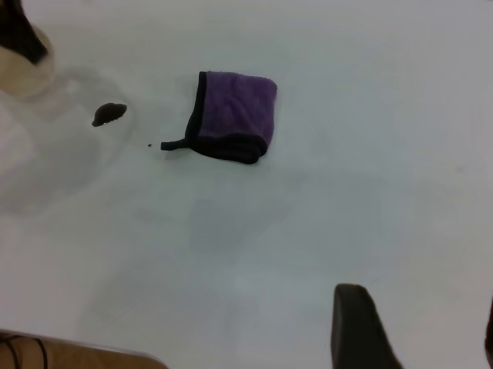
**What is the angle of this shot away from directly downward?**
About 31 degrees.

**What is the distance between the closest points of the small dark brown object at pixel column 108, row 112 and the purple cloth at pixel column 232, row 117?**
About 80mm.

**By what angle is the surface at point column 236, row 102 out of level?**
About 4 degrees.

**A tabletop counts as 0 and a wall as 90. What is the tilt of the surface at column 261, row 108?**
About 24 degrees.

